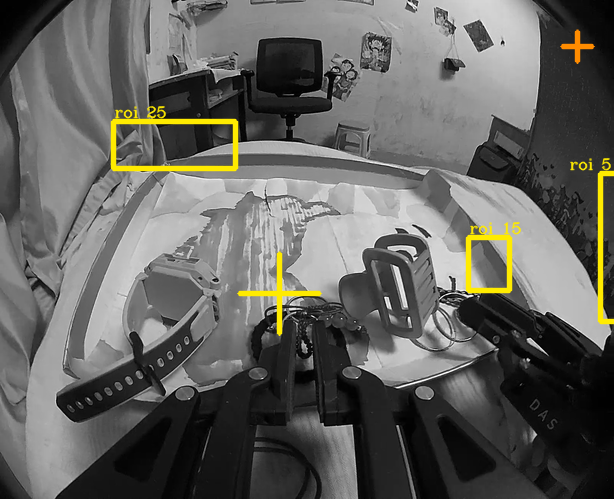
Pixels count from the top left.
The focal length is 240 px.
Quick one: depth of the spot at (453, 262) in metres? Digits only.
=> 0.208
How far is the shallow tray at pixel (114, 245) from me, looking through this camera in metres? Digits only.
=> 0.145
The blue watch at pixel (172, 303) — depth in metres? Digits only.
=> 0.122
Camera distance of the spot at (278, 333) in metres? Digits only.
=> 0.139
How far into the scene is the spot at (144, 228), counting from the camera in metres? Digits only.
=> 0.189
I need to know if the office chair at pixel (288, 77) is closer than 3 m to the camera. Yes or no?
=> Yes.
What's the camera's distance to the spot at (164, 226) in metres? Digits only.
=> 0.196
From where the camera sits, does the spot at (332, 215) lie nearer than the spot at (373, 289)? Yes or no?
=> No.
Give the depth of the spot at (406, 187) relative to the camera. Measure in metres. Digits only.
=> 0.294
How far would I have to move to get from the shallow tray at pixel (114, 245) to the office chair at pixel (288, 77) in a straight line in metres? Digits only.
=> 1.708
